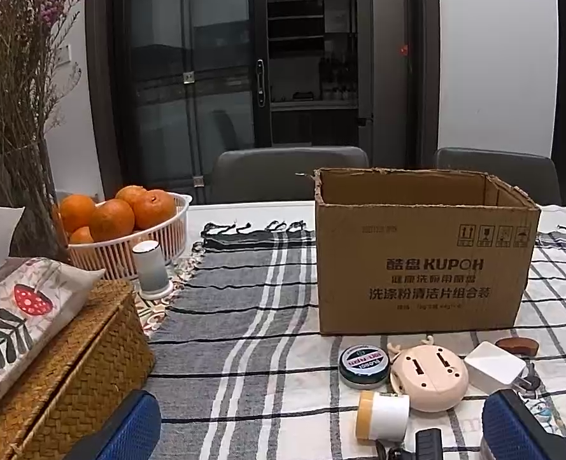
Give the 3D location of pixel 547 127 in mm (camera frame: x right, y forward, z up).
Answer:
(1210, 1484, 526)

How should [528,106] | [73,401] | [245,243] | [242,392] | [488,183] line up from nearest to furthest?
[73,401] < [242,392] < [488,183] < [245,243] < [528,106]

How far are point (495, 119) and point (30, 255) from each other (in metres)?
1.740

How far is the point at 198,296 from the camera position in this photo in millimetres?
512

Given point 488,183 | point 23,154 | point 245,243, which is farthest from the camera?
point 245,243

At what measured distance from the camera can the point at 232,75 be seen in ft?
5.487

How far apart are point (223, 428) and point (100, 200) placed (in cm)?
178.3

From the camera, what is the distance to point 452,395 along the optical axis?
0.929 feet

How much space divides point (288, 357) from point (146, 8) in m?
1.821

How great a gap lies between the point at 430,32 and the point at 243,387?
159.4cm

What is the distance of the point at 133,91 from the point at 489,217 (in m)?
1.809

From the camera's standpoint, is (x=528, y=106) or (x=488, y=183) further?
(x=528, y=106)

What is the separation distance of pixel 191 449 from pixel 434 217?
300mm

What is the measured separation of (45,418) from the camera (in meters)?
0.209

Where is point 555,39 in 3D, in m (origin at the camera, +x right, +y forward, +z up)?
(1.202, 1.324, 0.936)

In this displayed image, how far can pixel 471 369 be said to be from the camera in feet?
1.047

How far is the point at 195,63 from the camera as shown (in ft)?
5.474

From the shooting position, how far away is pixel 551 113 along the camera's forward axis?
1.458 m

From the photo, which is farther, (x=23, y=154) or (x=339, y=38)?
(x=339, y=38)

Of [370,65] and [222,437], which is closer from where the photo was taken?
[222,437]

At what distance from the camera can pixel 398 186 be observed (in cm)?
48.7

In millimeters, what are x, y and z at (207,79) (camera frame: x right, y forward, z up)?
(-352, 1691, 695)

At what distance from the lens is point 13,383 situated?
0.751 ft
